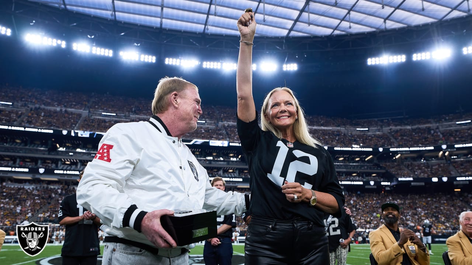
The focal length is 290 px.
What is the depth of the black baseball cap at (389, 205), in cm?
453.5
